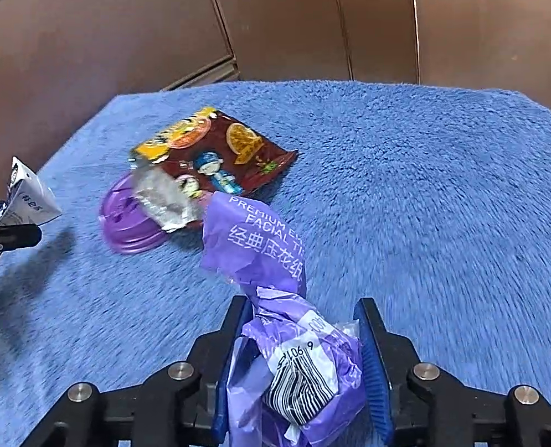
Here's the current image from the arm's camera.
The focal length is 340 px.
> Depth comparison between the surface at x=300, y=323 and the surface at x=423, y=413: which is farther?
the surface at x=300, y=323
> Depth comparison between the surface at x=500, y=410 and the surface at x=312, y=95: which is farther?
the surface at x=312, y=95
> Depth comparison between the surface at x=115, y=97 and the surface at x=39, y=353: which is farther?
the surface at x=115, y=97
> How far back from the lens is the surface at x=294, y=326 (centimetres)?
10.1 cm
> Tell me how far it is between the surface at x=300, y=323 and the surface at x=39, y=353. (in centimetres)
20.0 cm
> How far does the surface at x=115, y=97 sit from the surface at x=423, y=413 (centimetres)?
58.4 cm
